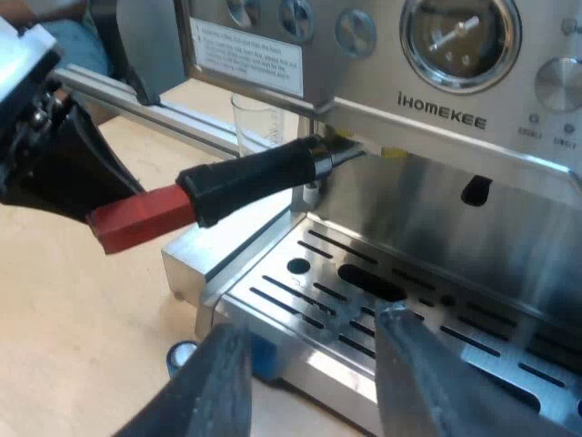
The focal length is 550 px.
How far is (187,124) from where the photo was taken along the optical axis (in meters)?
0.660

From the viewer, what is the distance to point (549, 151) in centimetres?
21.6

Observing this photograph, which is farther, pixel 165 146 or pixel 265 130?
pixel 165 146

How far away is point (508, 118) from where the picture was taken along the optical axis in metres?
0.218

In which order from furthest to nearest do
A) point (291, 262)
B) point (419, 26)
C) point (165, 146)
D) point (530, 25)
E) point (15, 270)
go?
point (165, 146) → point (15, 270) → point (291, 262) → point (419, 26) → point (530, 25)

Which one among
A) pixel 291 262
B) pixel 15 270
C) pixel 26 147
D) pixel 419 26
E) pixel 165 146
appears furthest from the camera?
pixel 165 146

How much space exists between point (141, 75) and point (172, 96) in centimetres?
7.7

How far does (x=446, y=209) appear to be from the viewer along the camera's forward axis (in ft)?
1.300

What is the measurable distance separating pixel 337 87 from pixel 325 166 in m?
0.078

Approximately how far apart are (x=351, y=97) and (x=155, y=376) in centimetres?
27.6

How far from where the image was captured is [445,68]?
0.223 meters

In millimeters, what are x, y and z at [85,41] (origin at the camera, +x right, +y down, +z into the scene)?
(-455, -398, 1191)

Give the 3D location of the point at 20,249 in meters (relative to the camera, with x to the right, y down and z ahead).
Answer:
(-0.267, 0.020, 0.537)

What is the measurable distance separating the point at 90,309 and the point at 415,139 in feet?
1.125

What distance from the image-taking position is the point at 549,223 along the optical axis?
0.357 metres

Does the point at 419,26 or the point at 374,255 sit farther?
the point at 374,255

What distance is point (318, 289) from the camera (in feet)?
1.359

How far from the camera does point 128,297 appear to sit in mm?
488

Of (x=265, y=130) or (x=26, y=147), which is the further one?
(x=265, y=130)

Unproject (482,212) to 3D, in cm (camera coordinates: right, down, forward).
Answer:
(12.5, -1.1, 38.1)

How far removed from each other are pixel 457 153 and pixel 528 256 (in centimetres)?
17.0

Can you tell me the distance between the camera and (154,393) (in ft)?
1.358

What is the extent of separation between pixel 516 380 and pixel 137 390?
266 millimetres
